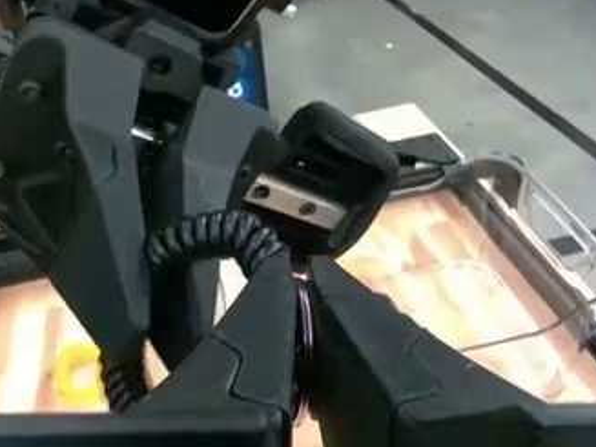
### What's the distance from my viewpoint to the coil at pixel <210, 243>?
Approx. 0.118 meters

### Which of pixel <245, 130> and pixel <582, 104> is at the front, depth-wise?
Pixel <245, 130>

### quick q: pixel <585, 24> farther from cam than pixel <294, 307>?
Yep

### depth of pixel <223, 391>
Approx. 0.061 meters

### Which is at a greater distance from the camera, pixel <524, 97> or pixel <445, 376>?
Pixel <524, 97>

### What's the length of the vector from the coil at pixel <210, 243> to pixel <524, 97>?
Approx. 2.540 meters

